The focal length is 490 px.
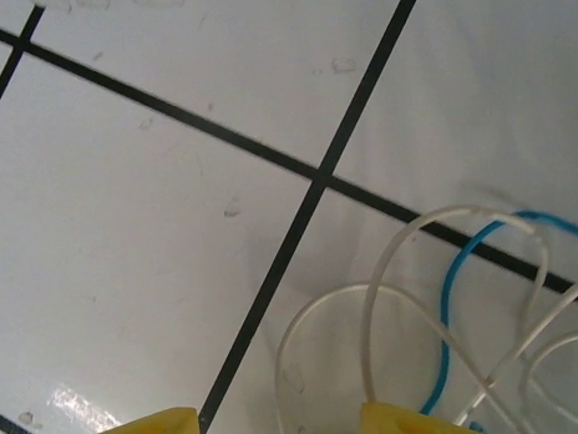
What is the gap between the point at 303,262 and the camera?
129 mm

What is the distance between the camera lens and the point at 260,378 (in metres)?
0.126

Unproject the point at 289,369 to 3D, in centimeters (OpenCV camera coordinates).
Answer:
(0.0, 4.0, 12.5)

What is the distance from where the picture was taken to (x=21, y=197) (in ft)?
0.459

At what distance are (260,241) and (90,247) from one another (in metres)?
0.049

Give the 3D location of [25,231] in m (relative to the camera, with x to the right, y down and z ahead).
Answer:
(-0.076, 0.004, 0.138)

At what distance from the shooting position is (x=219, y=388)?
12.6 cm

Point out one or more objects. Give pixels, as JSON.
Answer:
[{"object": "cables", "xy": [466, 321]}]

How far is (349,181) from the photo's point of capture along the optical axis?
0.132 metres

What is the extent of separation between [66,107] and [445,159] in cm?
10.7

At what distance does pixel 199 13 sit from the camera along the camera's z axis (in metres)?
0.143

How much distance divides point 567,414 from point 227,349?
0.278ft

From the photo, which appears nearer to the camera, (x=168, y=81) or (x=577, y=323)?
(x=577, y=323)

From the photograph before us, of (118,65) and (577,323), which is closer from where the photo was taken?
(577,323)

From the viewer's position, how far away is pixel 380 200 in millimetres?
130

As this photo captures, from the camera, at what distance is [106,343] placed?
0.430 feet

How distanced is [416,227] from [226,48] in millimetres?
72
